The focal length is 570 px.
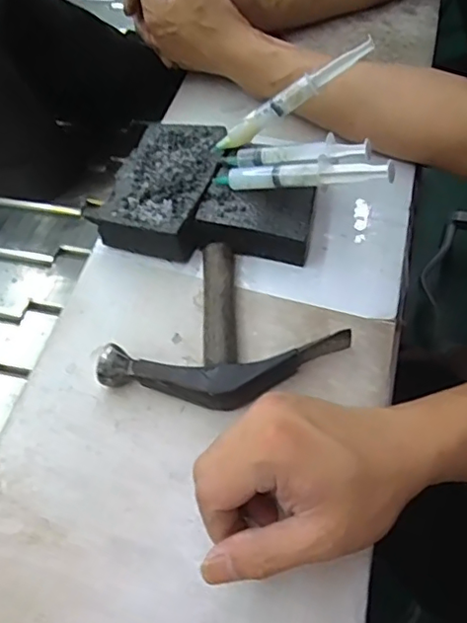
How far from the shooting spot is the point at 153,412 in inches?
15.69

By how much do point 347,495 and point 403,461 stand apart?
36 mm

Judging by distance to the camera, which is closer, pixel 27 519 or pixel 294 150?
pixel 27 519

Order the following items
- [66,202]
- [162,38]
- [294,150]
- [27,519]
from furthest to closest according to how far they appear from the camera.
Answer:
1. [66,202]
2. [162,38]
3. [294,150]
4. [27,519]

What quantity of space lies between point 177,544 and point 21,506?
102mm

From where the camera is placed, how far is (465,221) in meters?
1.274

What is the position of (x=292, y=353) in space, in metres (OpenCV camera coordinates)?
(0.041, 0.028, 0.385)

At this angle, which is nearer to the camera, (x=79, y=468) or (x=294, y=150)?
(x=79, y=468)

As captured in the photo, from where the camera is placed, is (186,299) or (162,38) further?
(162,38)

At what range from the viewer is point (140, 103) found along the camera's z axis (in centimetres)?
63.8

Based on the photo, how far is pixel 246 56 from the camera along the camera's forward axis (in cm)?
52.2

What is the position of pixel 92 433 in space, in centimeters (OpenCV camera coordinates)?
(-9.2, 8.1, 39.4)

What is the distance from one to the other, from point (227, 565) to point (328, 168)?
0.271 metres

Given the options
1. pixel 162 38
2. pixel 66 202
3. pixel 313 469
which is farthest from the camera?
pixel 66 202

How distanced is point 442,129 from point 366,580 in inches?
13.49

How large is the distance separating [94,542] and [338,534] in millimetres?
155

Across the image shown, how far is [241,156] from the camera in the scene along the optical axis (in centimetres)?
47.1

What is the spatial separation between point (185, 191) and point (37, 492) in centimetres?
24.5

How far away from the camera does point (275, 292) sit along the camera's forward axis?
440 millimetres

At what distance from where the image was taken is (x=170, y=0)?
1.714 ft

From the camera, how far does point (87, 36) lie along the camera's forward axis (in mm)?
563

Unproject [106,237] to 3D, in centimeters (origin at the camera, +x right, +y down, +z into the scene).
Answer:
(-10.1, -6.0, 47.4)

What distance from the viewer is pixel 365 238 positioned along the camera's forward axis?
459 mm
